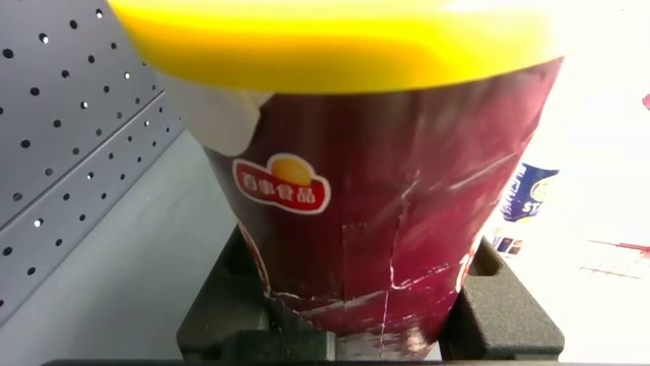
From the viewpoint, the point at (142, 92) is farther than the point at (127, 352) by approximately 114 mm.
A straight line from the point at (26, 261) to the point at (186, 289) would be 116 mm long.
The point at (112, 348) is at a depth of 214 mm.
